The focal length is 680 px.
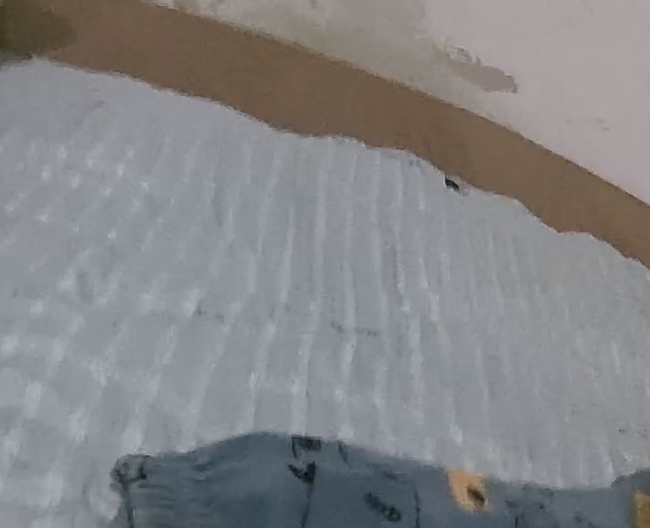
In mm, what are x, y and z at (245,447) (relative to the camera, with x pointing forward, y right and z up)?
(194, -23, -54)

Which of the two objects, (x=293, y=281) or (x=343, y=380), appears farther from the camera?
(x=293, y=281)

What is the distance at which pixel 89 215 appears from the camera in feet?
1.129

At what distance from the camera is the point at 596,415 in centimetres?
36.2

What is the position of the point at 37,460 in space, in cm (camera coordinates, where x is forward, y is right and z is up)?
(19.6, -9.1, -6.1)

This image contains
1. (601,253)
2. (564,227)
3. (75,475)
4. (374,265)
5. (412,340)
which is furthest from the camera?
(564,227)

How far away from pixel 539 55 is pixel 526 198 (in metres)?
0.543

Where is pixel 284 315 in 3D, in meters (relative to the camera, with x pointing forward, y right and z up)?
(0.329, -0.019, -0.025)

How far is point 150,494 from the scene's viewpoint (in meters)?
0.174

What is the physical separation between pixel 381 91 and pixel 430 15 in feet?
0.910

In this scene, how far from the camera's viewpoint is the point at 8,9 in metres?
0.665

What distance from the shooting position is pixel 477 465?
0.281 metres

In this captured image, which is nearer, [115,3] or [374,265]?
[374,265]

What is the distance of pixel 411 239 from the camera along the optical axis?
45.9 cm

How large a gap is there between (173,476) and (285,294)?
170 mm

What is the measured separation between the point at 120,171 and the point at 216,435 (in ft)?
0.717

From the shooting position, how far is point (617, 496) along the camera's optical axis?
275 mm

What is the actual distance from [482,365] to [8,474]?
0.251 meters

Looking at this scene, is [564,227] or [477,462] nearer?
[477,462]

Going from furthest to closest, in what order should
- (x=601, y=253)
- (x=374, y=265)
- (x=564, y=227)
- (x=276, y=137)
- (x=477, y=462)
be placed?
(x=564, y=227) > (x=601, y=253) > (x=276, y=137) > (x=374, y=265) > (x=477, y=462)

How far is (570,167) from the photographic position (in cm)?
128.0

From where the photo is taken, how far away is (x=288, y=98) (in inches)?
35.69

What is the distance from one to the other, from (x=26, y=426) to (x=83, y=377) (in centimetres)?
3.5
